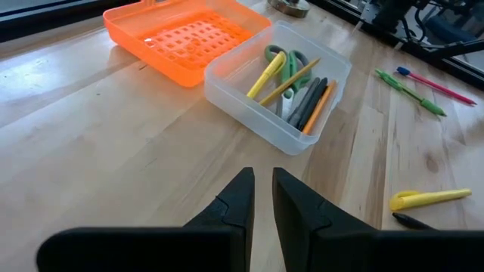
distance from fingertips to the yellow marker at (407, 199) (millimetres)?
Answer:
218 mm
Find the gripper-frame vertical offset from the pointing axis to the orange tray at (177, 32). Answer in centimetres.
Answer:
7.7 cm up
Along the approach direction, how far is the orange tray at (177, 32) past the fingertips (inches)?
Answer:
10.6 in
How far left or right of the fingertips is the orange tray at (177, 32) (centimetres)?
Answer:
10.3 cm left
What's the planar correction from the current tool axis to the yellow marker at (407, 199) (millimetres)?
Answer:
159 mm right and 91 mm down
